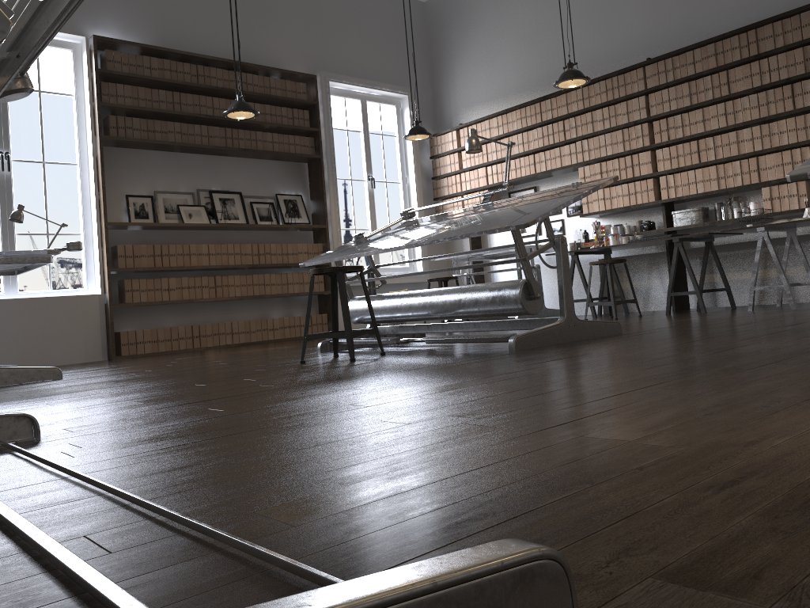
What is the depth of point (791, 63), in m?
5.845
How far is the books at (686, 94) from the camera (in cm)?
656.1
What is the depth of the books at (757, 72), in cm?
608.7
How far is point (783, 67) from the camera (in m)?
5.891
